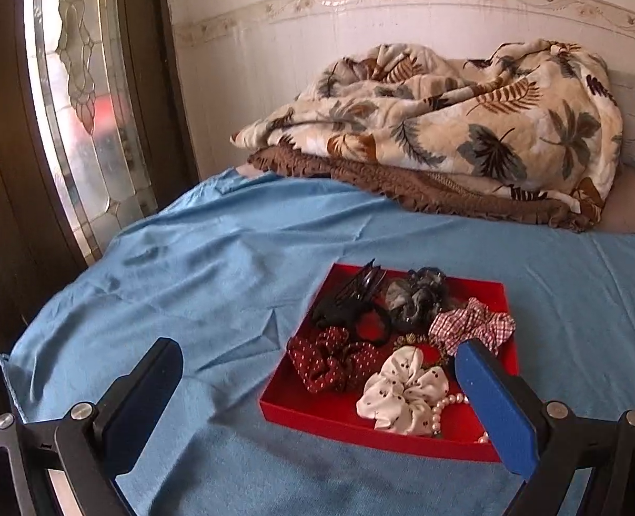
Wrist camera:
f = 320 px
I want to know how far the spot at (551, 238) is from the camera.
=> 51.0 cm
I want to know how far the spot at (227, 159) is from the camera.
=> 120.3 cm
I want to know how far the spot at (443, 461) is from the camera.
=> 22.7 cm
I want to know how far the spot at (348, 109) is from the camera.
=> 69.2 cm
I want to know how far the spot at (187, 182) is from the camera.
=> 120.2 cm
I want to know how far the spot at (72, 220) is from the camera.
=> 76.7 cm
